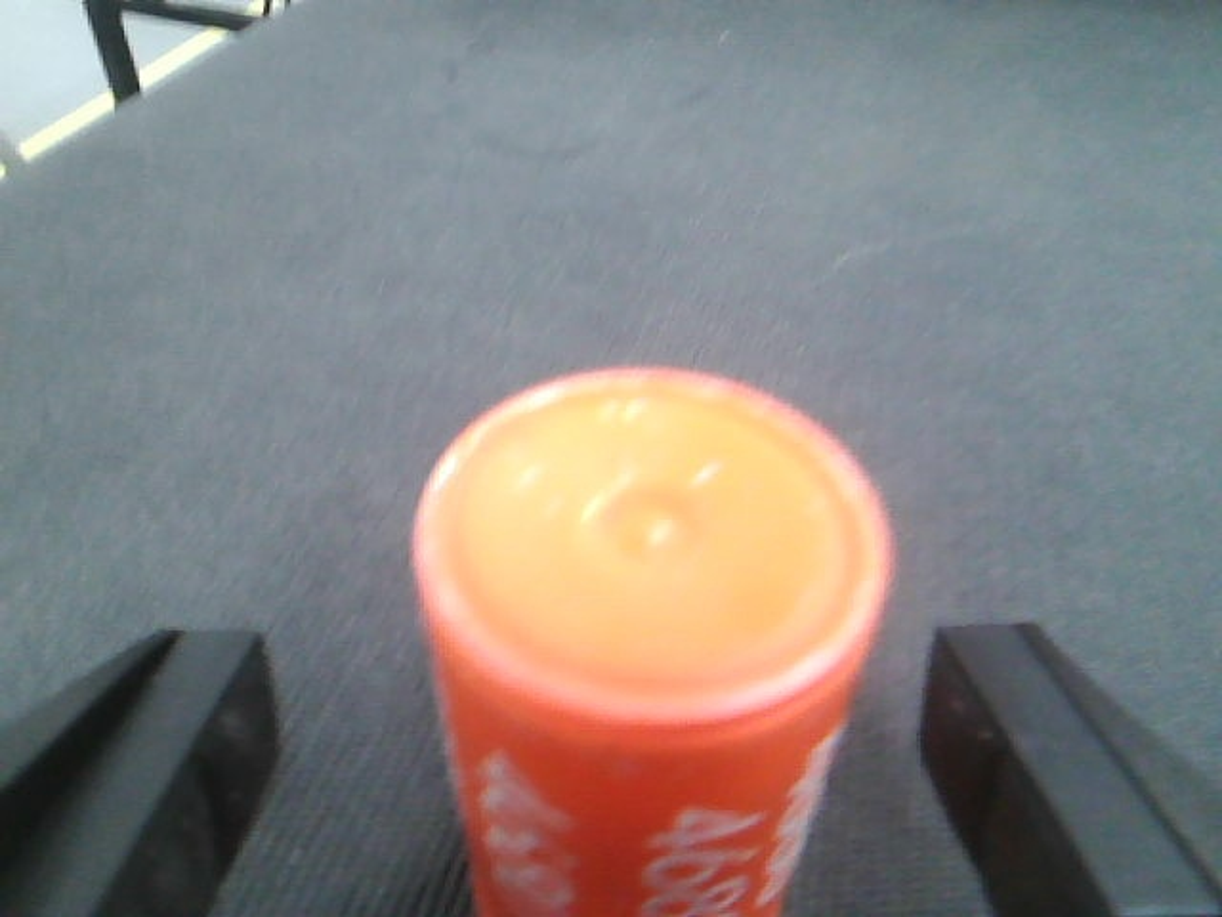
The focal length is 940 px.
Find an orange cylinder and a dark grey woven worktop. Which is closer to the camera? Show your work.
Orange cylinder: at (652, 574), depth: about 9.1 cm
Dark grey woven worktop: at (860, 230), depth: about 26.9 cm
Comparison: 9.1 < 26.9
Closer to the camera: orange cylinder
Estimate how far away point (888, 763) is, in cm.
16.6
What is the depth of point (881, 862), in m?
0.15
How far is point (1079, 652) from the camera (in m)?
0.18
